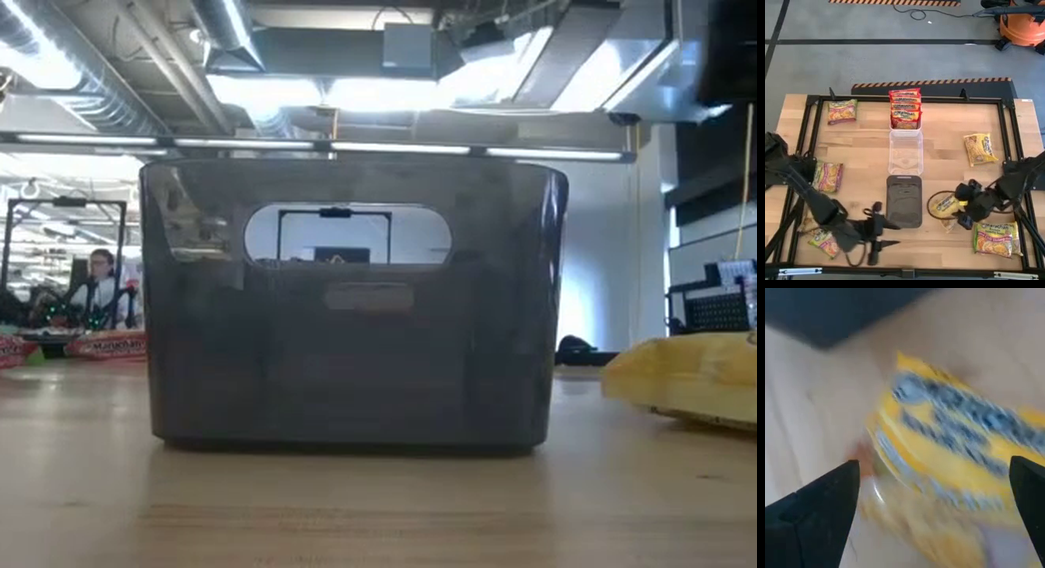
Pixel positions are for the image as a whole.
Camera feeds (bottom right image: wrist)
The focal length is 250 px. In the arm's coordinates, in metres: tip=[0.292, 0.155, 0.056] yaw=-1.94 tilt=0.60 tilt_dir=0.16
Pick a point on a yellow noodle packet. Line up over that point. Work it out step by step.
Yellow noodle packet: pixel (973, 436)
Spot straight below the gripper: (950, 471)
Gap right in the image ~ 0.014 m
Gap up in the image ~ 0.019 m
Image right, in the arm's axes = (cos(yaw), sin(yaw)) = (cos(-1.94), sin(-1.94)) = (-0.361, -0.933)
Image up, in the arm's axes = (-sin(yaw), cos(yaw)) = (0.933, -0.361)
Move = gap right * image right + gap up * image up = 0.014 * (-0.361, -0.933) + 0.019 * (0.933, -0.361) = (0.013, -0.020) m
Target = tip + move = (0.292, 0.155) + (0.013, -0.020) = (0.305, 0.135) m
Length of the move = sqrt(0.013**2 + (-0.020)**2) = 0.024 m
Already lined up (within 0.02 m)? 0.024 >= 0.02, so no
